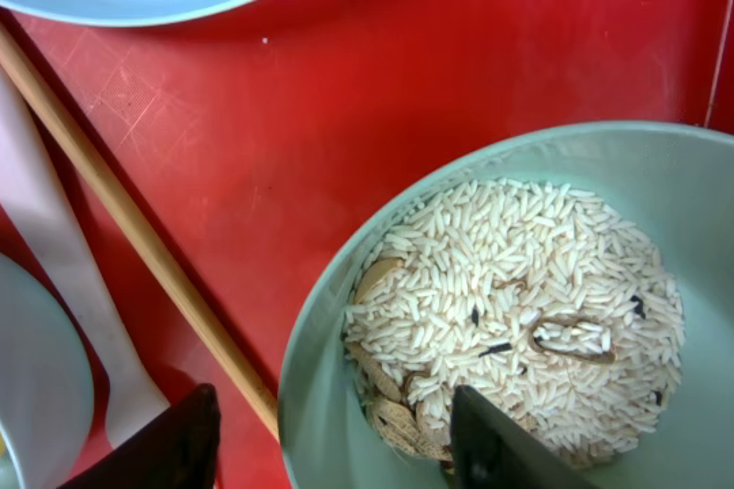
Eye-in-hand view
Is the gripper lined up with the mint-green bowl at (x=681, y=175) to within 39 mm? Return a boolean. False
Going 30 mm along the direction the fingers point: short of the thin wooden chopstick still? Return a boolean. True
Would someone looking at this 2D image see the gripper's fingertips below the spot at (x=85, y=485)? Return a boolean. False.
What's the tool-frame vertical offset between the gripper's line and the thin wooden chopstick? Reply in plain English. The up/down move of the end effector in its own frame that lines it up with the thin wooden chopstick is 56 mm up.
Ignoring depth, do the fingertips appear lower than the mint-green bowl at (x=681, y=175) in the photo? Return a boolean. True.
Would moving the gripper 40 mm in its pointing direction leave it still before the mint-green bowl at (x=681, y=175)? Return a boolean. False
